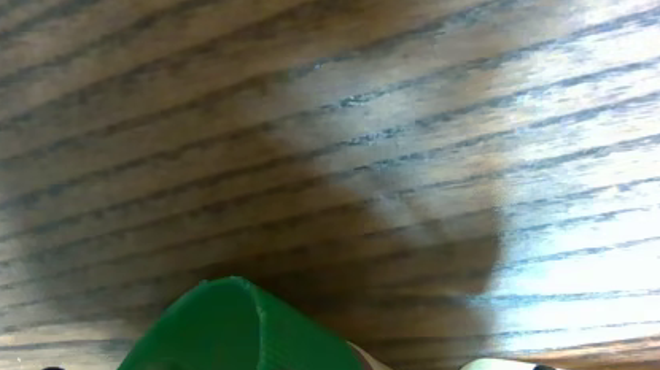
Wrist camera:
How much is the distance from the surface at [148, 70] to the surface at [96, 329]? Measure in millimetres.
66 millimeters.
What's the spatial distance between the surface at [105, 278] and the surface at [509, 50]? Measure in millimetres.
89 millimeters.
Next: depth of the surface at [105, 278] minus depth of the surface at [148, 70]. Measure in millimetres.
23 millimeters.
